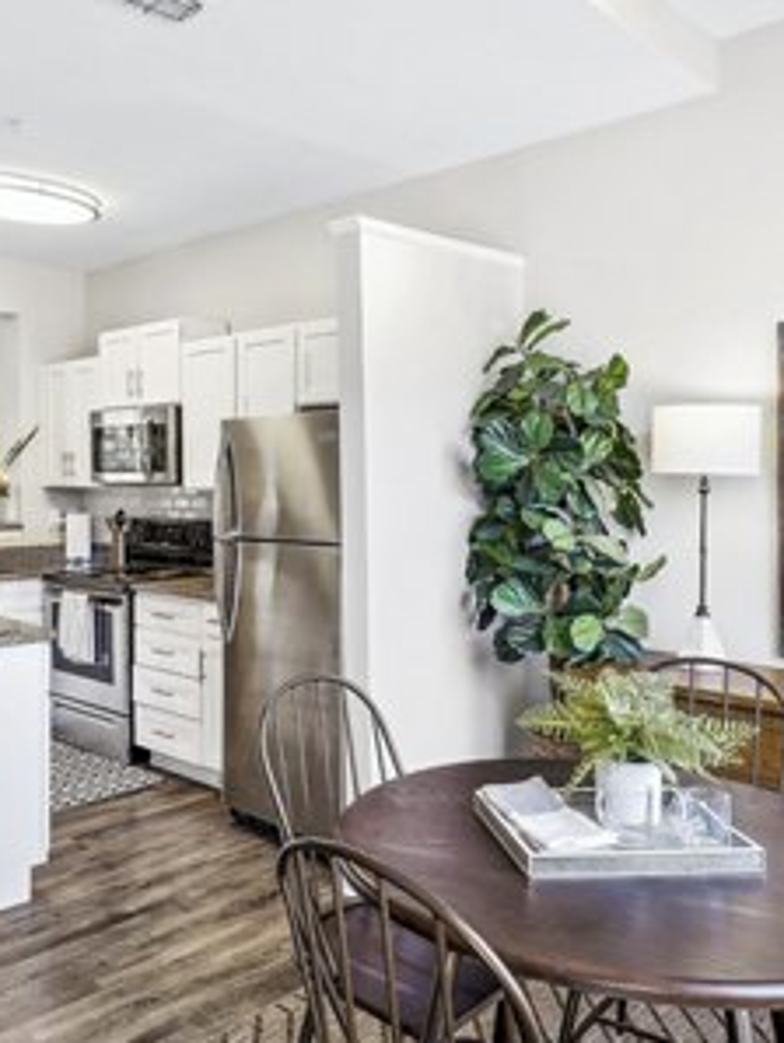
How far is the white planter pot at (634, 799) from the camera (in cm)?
181.2
